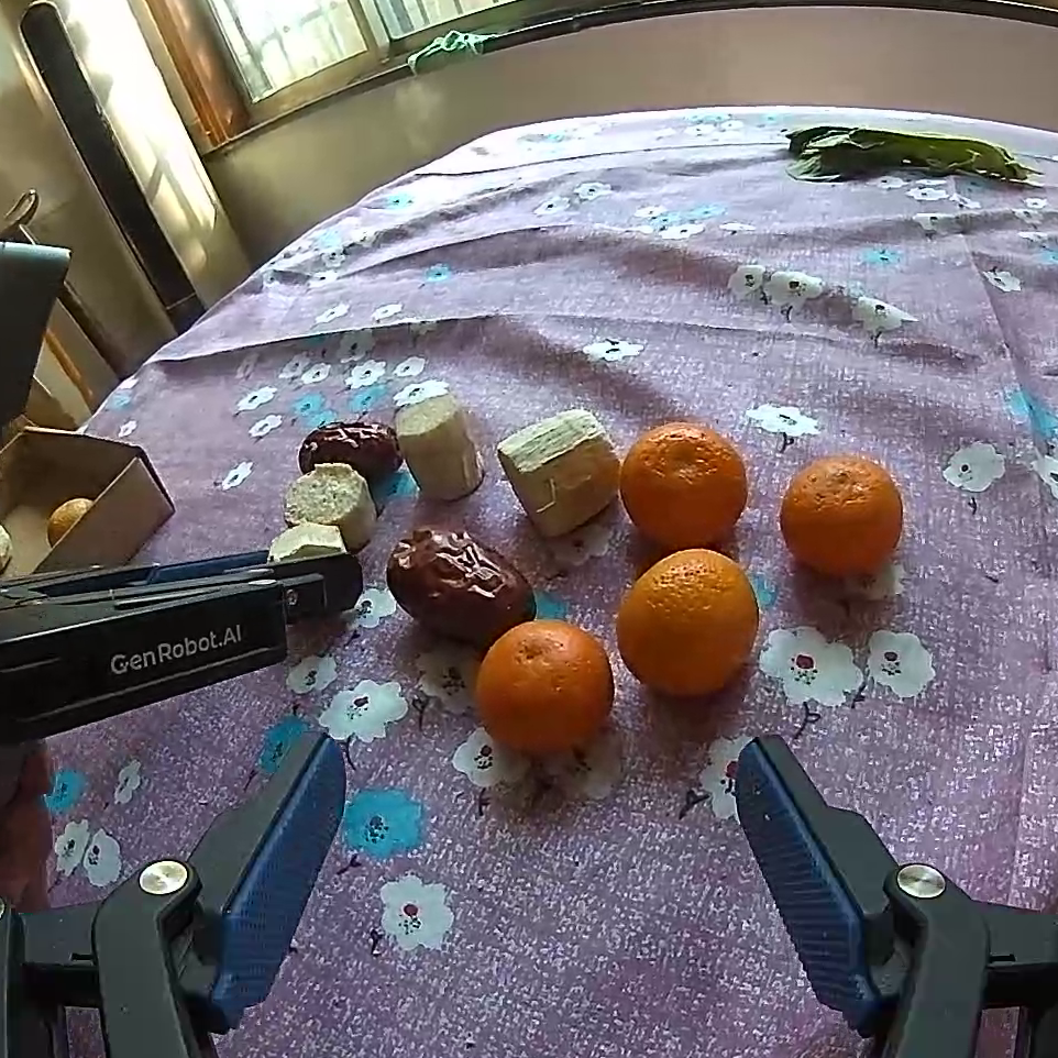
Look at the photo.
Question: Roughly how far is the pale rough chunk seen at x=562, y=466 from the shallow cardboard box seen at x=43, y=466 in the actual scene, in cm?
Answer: 40.4 cm

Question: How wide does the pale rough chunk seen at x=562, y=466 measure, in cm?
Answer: 3.2 cm

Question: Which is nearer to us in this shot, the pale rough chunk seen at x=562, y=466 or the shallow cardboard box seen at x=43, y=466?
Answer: The pale rough chunk

